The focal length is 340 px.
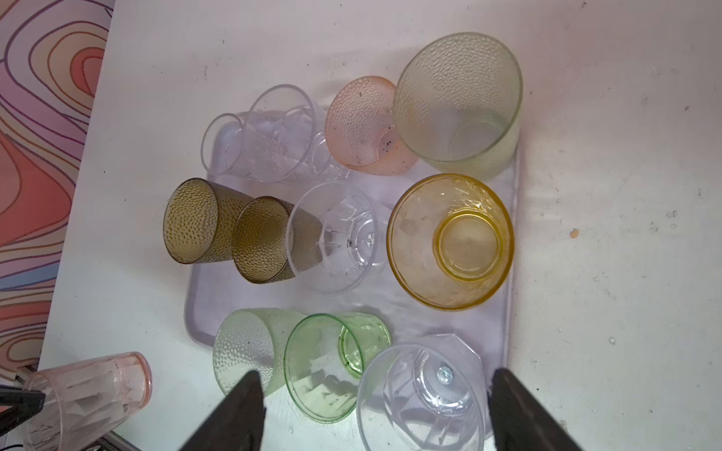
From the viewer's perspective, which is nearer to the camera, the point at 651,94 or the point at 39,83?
the point at 651,94

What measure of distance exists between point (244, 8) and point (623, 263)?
532 mm

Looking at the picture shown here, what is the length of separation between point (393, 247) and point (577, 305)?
0.153 meters

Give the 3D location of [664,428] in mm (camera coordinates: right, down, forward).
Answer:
(206, 128, 231)

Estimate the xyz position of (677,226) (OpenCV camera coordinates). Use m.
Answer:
(0.227, 0.000, 0.233)

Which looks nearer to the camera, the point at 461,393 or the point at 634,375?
the point at 634,375

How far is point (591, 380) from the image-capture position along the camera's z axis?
25.1 centimetres

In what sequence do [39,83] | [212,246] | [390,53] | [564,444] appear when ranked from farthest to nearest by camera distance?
[39,83]
[390,53]
[212,246]
[564,444]

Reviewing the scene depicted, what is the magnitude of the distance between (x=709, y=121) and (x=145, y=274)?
646 mm

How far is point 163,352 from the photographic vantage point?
18.62 inches

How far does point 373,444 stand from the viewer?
23.3 cm

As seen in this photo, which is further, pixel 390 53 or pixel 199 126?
pixel 199 126

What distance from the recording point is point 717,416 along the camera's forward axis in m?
0.219

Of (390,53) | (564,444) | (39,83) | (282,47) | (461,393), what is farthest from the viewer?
(39,83)

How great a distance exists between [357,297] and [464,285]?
4.31 inches

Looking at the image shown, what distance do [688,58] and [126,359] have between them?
0.554 metres

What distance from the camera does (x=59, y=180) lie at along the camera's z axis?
2.145 ft

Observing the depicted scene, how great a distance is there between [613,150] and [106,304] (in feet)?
2.238

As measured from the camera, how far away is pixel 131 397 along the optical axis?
34.5 centimetres

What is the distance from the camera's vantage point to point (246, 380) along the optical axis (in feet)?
0.302

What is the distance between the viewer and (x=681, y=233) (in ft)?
0.761

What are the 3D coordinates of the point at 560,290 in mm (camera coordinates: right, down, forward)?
(158, 48, 264)

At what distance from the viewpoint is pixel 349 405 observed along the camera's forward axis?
0.888ft
